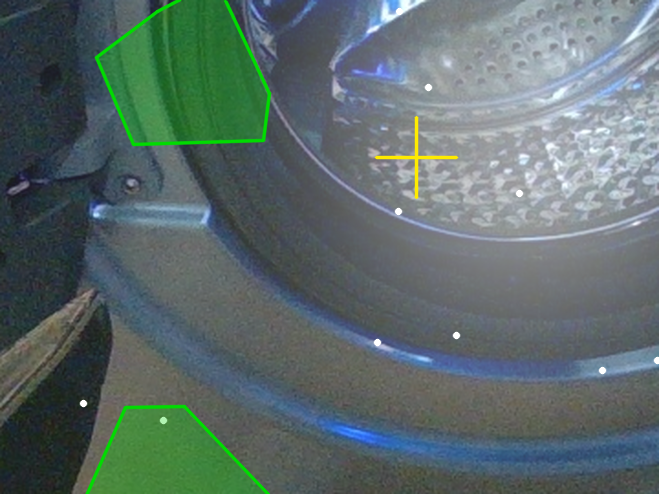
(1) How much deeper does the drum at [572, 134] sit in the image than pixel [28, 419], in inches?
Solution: Approx. 24.8 in.
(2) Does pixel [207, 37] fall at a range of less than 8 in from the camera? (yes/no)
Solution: No.
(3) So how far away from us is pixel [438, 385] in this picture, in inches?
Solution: Approx. 16.3 in.
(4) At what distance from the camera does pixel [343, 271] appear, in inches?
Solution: Approx. 15.3 in.
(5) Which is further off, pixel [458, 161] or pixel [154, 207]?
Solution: Pixel [458, 161].
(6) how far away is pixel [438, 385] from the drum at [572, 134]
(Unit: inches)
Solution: Approx. 15.4 in.
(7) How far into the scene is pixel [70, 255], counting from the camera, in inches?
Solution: Approx. 12.7 in.
